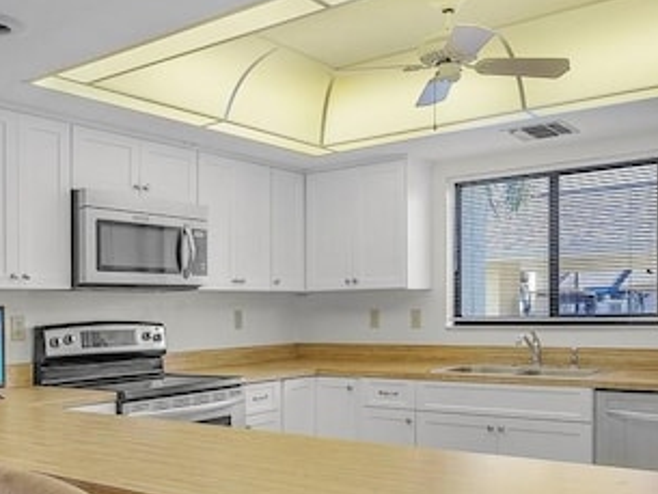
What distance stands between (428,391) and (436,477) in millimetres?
2682

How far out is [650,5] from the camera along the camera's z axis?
3355 mm

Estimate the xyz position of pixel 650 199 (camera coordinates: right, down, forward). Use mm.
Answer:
(1773, -253, 4160)

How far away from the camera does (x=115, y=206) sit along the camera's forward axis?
376cm

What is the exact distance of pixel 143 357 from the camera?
422 centimetres

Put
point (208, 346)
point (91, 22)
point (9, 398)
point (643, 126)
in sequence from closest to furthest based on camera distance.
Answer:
point (91, 22), point (9, 398), point (643, 126), point (208, 346)

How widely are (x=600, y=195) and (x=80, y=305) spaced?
2.96 m

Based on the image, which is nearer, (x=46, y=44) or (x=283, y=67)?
(x=46, y=44)

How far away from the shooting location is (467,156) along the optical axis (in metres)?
4.73

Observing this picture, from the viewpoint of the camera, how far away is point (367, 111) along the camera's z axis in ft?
14.3

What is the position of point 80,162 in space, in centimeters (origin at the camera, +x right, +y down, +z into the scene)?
(-121, -40, 374)

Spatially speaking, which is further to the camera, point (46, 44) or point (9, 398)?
point (9, 398)

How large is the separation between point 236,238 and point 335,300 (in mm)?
1051

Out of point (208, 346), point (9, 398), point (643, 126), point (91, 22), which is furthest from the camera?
point (208, 346)

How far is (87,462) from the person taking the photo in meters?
1.64

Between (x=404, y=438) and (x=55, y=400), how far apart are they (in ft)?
6.32

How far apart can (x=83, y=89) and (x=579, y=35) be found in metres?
2.24

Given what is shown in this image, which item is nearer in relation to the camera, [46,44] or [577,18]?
[46,44]

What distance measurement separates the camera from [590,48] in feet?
11.7

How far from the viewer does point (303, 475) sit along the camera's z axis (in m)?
1.49

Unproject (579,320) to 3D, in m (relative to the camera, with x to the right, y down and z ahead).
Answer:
(1.45, 0.43, 4.31)

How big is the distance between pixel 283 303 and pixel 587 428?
2.47 m

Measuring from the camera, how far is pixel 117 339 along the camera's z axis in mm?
4040
